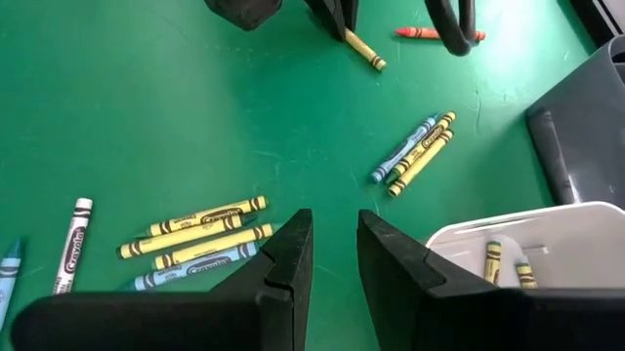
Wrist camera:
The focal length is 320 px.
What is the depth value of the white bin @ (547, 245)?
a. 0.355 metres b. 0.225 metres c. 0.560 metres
b
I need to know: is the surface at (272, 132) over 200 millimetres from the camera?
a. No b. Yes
b
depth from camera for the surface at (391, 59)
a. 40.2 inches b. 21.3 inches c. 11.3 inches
c
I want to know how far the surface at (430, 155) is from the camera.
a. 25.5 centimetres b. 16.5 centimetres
a
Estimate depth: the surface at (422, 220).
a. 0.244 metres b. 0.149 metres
a
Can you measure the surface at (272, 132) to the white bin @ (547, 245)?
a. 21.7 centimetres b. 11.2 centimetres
a
